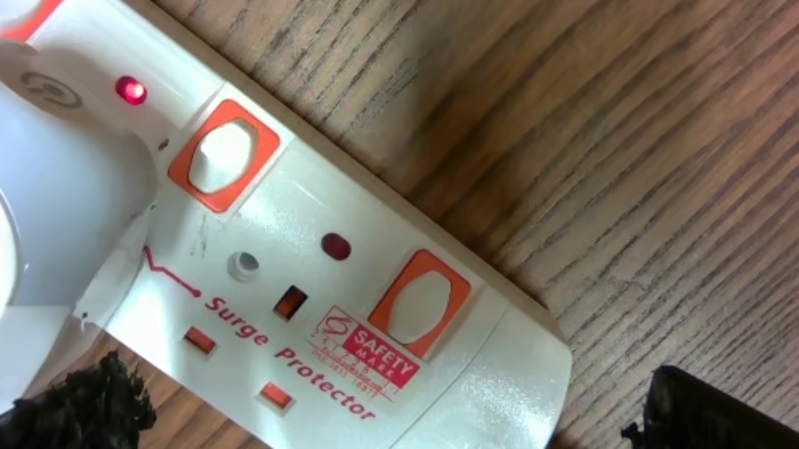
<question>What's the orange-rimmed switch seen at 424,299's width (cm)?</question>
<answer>1.6</answer>
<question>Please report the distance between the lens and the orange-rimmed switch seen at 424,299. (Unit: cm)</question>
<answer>11.8</answer>
